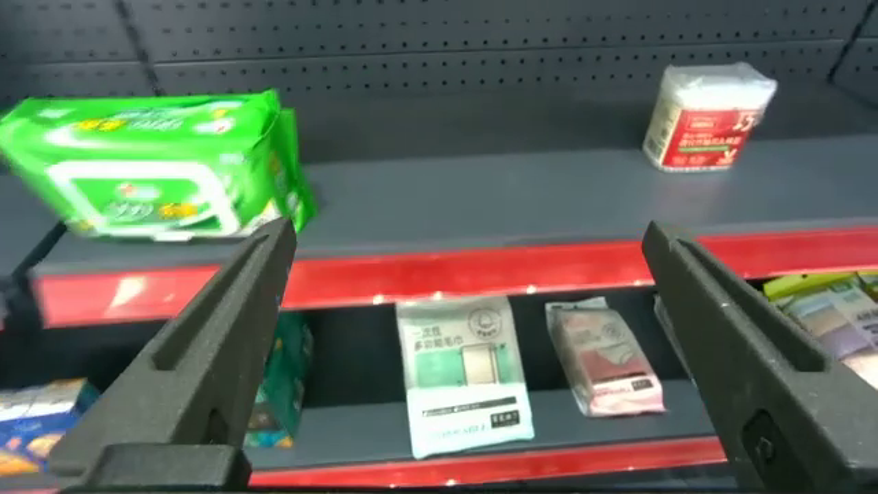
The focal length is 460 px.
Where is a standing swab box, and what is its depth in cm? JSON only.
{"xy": [707, 117], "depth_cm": 40.1}
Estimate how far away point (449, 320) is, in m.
0.721
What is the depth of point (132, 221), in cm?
37.8
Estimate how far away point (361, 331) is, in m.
0.855
